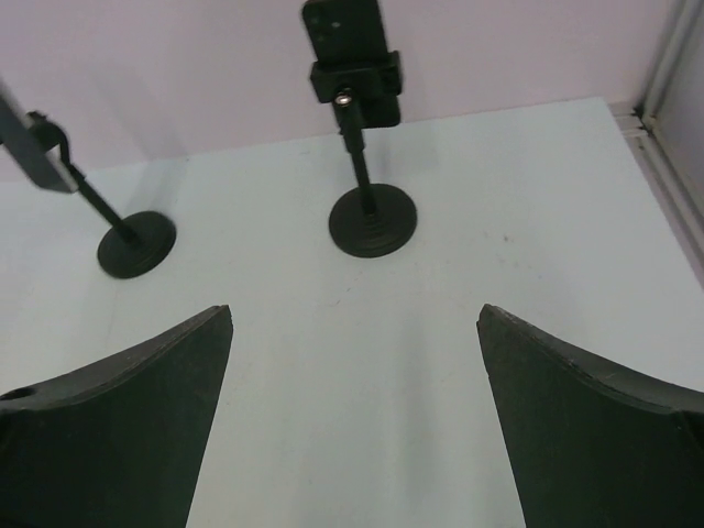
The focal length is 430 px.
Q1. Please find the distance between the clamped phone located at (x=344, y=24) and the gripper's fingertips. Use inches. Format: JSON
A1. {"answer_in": 12.7}

